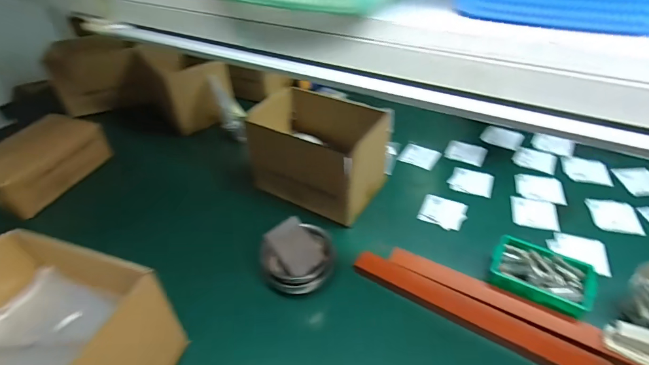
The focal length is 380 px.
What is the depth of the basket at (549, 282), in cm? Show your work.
Edge pixels: (490, 259), (595, 297)
True size ≈ 19.1 cm
Size in pixels = sqrt((595 - 490)^2 + (297 - 259)^2) = 112 px
Depth = focal length * true size / size in pixels = 380 * 19.1 / 112 = 64.8 cm
